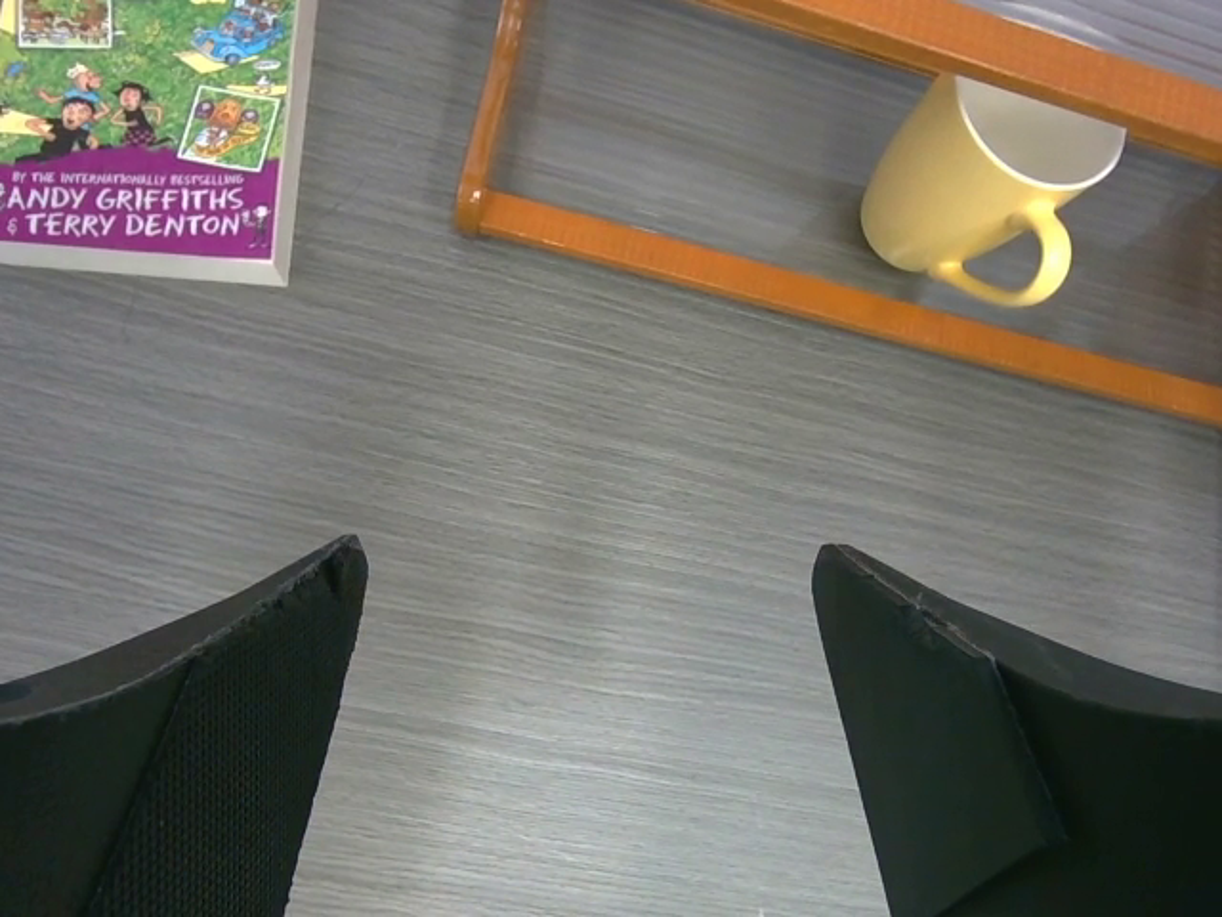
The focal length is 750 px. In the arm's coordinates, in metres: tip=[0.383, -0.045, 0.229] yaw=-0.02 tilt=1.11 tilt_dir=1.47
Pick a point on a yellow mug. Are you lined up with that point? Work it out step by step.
Yellow mug: at (982, 163)
Spot straight below the gripper: (522, 602)
Offset right in the picture ≈ 0.174 m
Offset up in the picture ≈ 0.171 m
Picture right, in the arm's axes = (cos(yaw), sin(yaw)) = (cos(-0.02), sin(-0.02)) = (1.000, -0.020)
Picture up, in the arm's axes = (-sin(yaw), cos(yaw)) = (0.020, 1.000)
Move = offset right · picture right + offset up · picture up = 0.174 · (1.000, -0.020) + 0.171 · (0.020, 1.000) = (0.177, 0.168) m
Goal = tip + move = (0.383, -0.045) + (0.177, 0.168) = (0.560, 0.123) m
Length of the move = √(0.177² + 0.168²) = 0.244 m
Lined up (within 0.02 m)? 0.244 ≥ 0.02, so no
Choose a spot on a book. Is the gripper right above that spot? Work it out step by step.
Book: at (155, 113)
Spot straight below the gripper: (522, 602)
Offset right in the picture ≈ -0.175 m
Offset up in the picture ≈ 0.217 m
Picture right, in the arm's axes = (cos(yaw), sin(yaw)) = (cos(-0.02), sin(-0.02)) = (1.000, -0.020)
Picture up, in the arm's axes = (-sin(yaw), cos(yaw)) = (0.020, 1.000)
Move = offset right · picture right + offset up · picture up = -0.175 · (1.000, -0.020) + 0.217 · (0.020, 1.000) = (-0.171, 0.221) m
Goal = tip + move = (0.383, -0.045) + (-0.171, 0.221) = (0.212, 0.176) m
Length of the move = √((-0.171)² + 0.221²) = 0.279 m
Lined up (within 0.02 m)? 0.279 ≥ 0.02, so no
